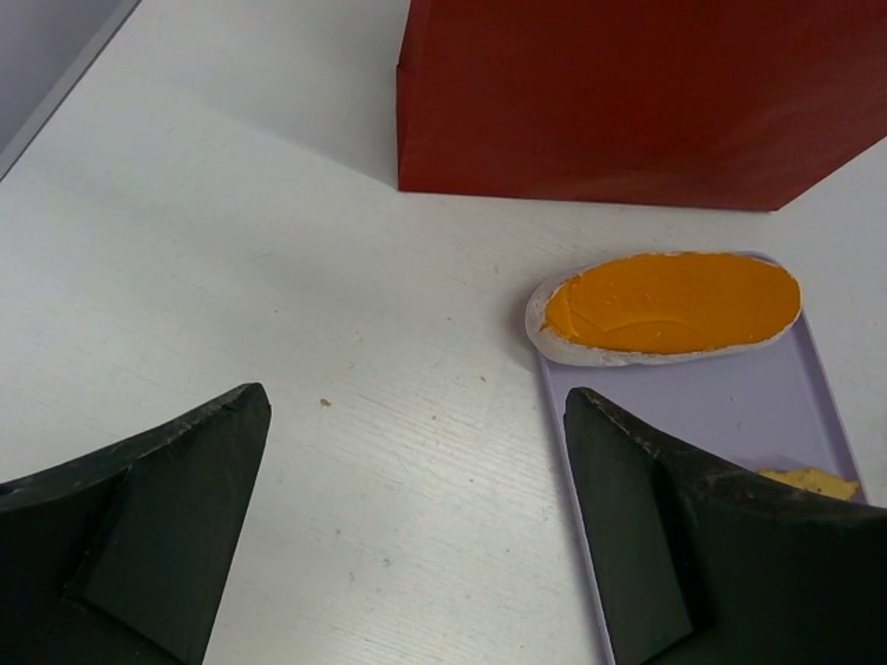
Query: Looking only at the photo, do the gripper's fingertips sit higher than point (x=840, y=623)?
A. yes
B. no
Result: A. yes
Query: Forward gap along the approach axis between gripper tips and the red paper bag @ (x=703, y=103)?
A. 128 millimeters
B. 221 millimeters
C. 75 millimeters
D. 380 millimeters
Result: B. 221 millimeters
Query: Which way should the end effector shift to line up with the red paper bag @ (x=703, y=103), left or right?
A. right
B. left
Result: A. right
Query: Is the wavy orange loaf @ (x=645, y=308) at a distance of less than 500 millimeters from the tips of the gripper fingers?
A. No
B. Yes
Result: B. Yes
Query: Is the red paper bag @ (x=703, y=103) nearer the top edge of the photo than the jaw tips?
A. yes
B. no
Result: A. yes
